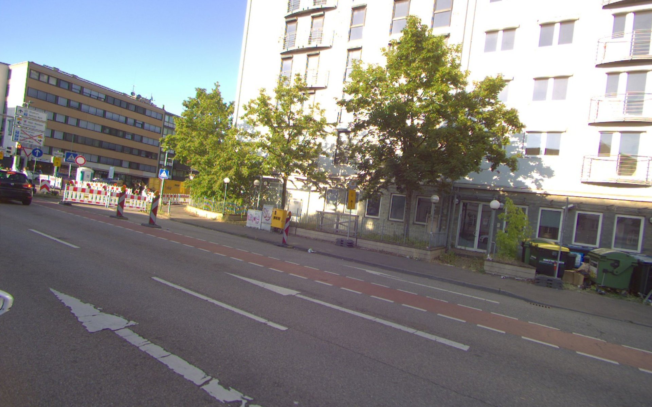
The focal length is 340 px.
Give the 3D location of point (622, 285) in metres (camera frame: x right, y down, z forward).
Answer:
(9.97, 2.38, 11.31)

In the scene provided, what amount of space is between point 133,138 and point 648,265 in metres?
78.9

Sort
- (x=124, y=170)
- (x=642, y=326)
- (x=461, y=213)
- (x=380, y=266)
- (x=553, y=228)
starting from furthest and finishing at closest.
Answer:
(x=124, y=170) > (x=461, y=213) > (x=553, y=228) > (x=380, y=266) > (x=642, y=326)

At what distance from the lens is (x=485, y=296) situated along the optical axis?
9.27 m

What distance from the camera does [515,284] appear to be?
1142 cm

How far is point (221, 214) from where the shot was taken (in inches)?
843

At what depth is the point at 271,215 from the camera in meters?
18.4

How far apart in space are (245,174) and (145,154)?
60.2 meters

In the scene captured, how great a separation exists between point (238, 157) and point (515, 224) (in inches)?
709

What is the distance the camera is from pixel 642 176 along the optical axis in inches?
604

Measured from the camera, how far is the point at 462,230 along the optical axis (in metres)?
19.2

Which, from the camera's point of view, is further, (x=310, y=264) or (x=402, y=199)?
(x=402, y=199)

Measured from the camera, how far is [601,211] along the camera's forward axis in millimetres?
15984

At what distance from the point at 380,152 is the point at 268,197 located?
13553 mm

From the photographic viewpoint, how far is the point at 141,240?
33.1 feet

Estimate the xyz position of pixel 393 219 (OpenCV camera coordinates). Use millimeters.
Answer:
(4135, 407, 21105)

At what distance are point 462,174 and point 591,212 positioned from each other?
333 inches

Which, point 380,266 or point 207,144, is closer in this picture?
point 380,266

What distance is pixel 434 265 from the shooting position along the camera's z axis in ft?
44.7

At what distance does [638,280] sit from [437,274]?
267 inches

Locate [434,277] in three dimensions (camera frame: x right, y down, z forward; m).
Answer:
(3.52, 2.06, 11.06)

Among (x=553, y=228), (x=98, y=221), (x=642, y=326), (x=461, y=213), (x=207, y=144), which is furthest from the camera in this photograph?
(x=207, y=144)

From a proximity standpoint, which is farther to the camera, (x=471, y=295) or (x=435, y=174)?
(x=435, y=174)
